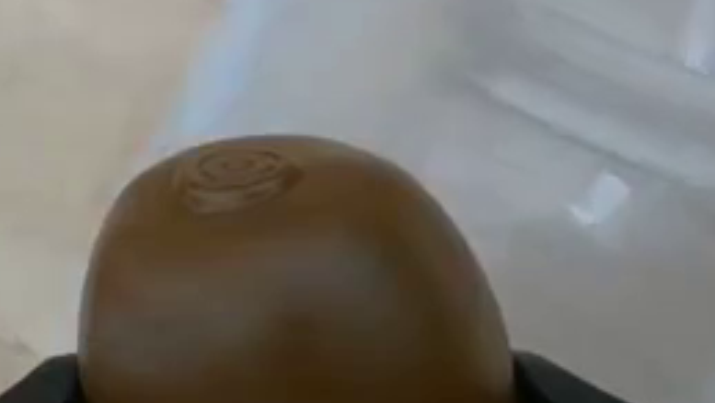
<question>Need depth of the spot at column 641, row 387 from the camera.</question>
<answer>approx. 18.5 centimeters</answer>
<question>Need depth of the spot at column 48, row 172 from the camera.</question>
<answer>approx. 23.6 centimeters</answer>
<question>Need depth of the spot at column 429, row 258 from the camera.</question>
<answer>approx. 8.7 centimeters</answer>
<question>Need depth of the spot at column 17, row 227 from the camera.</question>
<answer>approx. 23.9 centimeters</answer>
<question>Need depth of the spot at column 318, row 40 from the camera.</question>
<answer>approx. 21.2 centimeters</answer>
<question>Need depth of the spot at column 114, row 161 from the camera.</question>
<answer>approx. 22.9 centimeters</answer>
